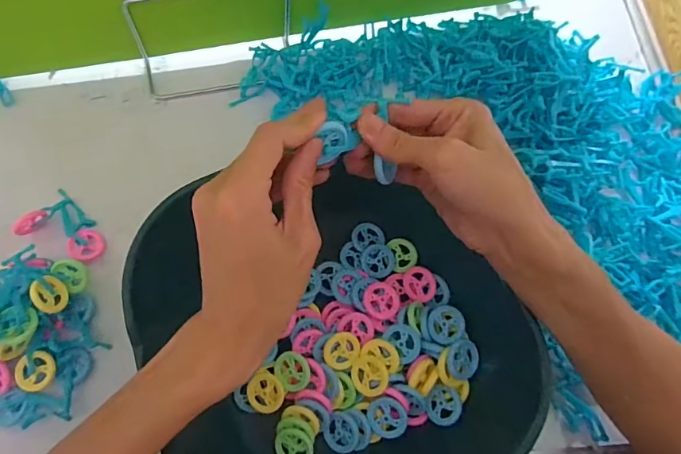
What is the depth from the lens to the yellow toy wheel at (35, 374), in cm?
35.4
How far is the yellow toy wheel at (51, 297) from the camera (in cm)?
35.2
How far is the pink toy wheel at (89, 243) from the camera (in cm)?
40.0
